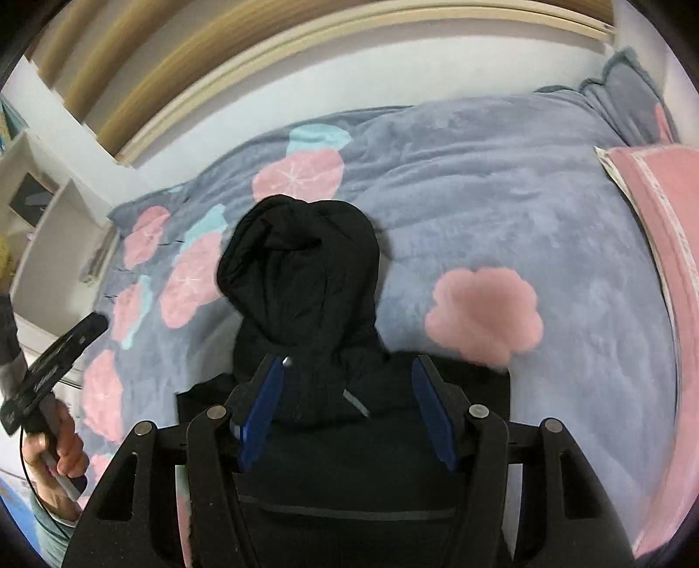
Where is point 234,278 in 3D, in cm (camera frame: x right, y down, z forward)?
(-18.3, -1.9, 40.5)

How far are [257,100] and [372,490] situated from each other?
2.474ft

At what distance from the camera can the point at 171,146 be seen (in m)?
0.56

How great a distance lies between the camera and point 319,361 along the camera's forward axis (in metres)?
0.34

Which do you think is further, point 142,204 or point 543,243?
point 142,204

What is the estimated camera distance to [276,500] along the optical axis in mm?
279

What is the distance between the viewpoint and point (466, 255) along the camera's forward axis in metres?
0.35

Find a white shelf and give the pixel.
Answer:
(53, 236)

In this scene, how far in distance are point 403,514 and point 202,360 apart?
1.338 feet

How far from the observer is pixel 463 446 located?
62 mm

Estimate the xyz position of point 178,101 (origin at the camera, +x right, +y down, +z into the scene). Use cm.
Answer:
(-39.9, -44.3, 41.3)

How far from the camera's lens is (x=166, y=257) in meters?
0.61

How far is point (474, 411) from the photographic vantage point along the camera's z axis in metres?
0.07

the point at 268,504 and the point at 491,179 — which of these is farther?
the point at 491,179

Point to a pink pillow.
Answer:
[655,210]

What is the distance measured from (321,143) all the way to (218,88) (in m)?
0.28

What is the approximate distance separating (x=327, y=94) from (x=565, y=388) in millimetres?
686

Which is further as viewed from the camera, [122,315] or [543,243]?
[122,315]

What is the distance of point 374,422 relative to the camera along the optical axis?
11.45 inches
